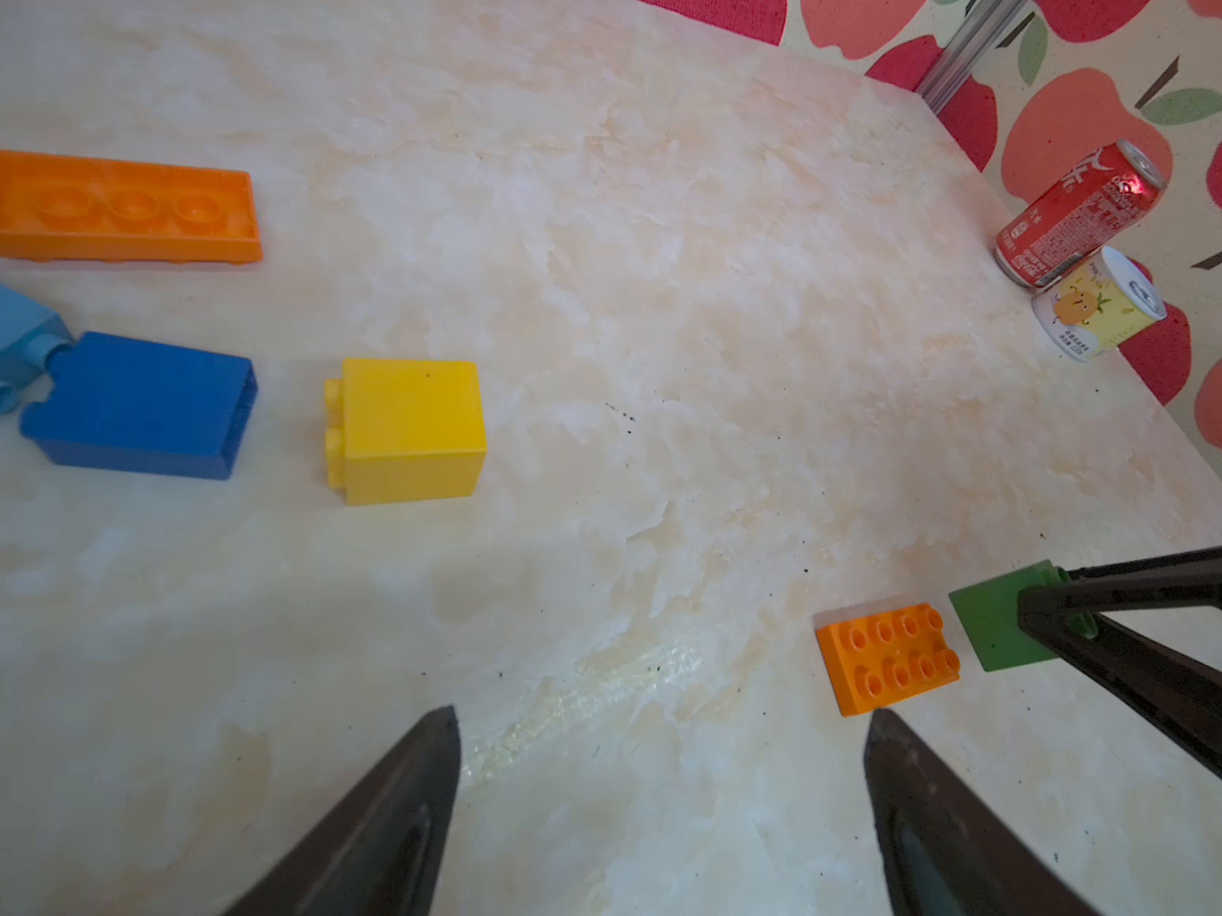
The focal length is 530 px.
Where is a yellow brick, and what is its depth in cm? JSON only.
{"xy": [406, 428], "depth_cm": 15.7}
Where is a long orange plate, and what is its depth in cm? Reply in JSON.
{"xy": [115, 205], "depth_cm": 17.1}
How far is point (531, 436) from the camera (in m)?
0.209
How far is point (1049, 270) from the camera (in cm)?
49.3
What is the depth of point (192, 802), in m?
0.125
